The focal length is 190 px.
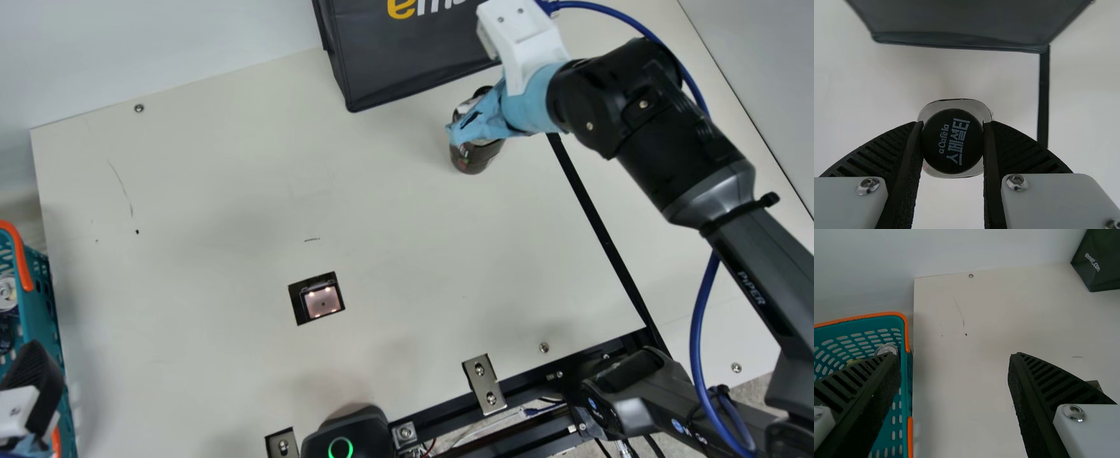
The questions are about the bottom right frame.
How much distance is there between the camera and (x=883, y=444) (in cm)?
45.8

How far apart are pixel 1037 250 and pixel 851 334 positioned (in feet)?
1.801

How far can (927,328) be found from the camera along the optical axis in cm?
46.2

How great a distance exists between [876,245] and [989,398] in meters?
0.454

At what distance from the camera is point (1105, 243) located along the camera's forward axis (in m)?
0.445

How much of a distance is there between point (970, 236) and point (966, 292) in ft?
0.454

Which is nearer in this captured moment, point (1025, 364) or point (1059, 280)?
point (1025, 364)

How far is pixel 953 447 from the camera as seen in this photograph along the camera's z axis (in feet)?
1.083

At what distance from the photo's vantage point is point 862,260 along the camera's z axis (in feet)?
1.594

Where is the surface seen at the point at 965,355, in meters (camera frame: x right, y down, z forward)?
(-0.004, 0.034, 0.421)

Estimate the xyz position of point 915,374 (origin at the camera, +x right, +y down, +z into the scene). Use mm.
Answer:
(-111, 74, 402)

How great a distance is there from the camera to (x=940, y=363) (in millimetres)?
414

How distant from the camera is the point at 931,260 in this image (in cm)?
51.3

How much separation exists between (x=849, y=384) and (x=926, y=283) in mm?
496

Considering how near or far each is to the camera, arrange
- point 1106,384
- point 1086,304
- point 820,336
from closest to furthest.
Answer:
point 1106,384, point 820,336, point 1086,304

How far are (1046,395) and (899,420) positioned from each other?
0.492 meters

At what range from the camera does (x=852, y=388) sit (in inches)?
3.25

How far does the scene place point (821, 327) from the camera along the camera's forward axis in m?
0.422

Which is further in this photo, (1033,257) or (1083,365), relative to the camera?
(1033,257)

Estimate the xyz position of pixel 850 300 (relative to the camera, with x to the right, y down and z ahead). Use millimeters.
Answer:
(-374, -128, 591)

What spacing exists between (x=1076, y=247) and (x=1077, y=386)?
59.8 centimetres

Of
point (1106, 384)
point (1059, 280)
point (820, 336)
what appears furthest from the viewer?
point (1059, 280)
